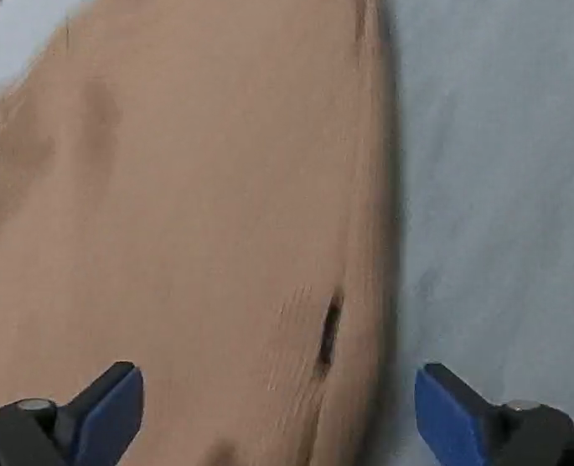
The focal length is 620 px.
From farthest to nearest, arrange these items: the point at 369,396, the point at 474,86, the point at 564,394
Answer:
1. the point at 474,86
2. the point at 369,396
3. the point at 564,394

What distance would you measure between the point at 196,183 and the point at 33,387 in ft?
0.39

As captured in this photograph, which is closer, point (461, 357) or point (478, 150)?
point (461, 357)

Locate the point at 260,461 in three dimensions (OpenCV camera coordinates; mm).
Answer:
(-7, 63, 165)

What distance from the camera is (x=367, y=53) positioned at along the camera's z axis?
0.23 m

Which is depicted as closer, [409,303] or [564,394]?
[564,394]

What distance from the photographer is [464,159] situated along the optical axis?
0.18 meters

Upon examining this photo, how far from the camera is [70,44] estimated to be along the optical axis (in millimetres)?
477

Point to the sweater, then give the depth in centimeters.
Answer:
(181, 183), 26.2 centimeters

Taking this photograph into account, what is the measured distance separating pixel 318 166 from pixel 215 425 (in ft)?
0.30

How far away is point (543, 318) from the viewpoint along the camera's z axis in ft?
0.47

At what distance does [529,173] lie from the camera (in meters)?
0.17

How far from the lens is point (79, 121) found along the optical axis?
37.7cm

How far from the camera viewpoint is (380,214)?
18.8cm

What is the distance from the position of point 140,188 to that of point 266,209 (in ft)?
0.30

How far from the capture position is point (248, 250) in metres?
0.21

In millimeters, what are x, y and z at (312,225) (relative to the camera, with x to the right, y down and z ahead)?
(8, -2, 200)

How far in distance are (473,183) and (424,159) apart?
0.87 inches
